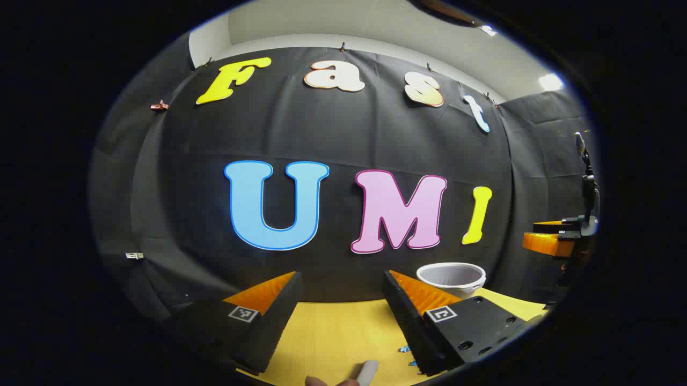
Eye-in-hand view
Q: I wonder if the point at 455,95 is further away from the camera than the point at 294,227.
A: yes
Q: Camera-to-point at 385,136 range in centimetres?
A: 33.1
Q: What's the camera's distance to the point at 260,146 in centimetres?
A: 30.4
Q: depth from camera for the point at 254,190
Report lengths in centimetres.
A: 29.8
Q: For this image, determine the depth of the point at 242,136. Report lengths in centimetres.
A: 29.9
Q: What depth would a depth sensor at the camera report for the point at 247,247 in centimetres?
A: 30.5
